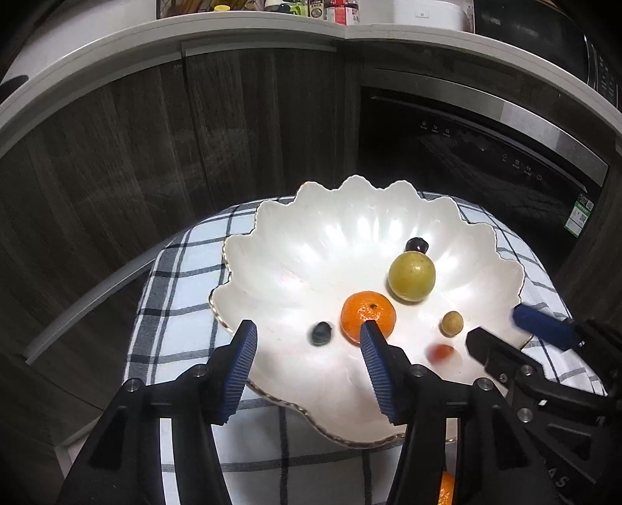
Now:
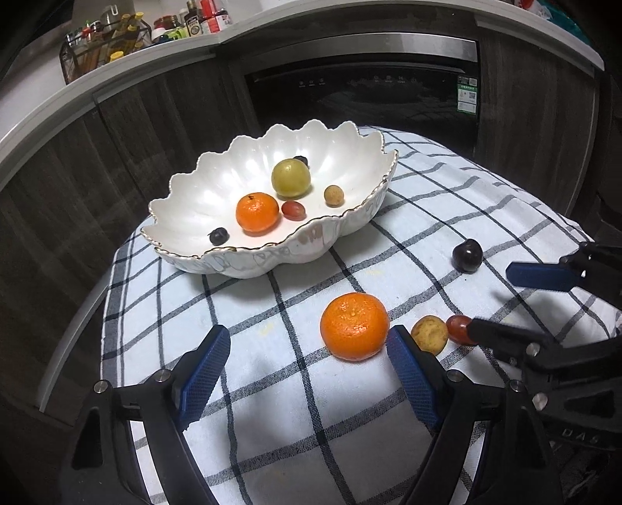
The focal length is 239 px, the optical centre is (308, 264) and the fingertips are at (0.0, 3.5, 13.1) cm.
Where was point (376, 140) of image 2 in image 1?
[513, 270]
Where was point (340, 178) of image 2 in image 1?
[457, 291]
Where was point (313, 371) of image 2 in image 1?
out of view
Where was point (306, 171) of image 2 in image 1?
[433, 278]
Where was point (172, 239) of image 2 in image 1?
[246, 309]
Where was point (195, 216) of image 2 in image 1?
[278, 271]
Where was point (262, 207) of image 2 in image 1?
[380, 320]
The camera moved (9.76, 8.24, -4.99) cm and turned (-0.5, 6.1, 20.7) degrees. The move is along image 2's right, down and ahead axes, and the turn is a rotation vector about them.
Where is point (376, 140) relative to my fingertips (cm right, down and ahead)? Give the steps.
Same point in image 1: (513, 270)
Lens distortion: too large to triangulate
Depth by eye ≈ 24.0 cm
Right of the camera ≈ 7.9 cm
Down from the camera ≈ -14.2 cm
Offset = (right, down, depth) - fingertips = (7.9, -14.2, 24.0) - (0.0, 3.5, 13.1) = (7.9, -17.7, 10.9) cm
Is that point where the fingertips would close? no
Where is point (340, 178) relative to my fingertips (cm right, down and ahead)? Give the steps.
Same point in image 1: (457, 291)
Lens distortion: too large to triangulate
Depth by eye ≈ 29.1 cm
Right of the camera ≈ 4.2 cm
Down from the camera ≈ -11.0 cm
Offset = (right, down, depth) - fingertips = (4.2, -11.0, 29.1) - (0.0, 3.5, 13.1) = (4.2, -14.5, 16.0) cm
Is that point where the fingertips would close? no
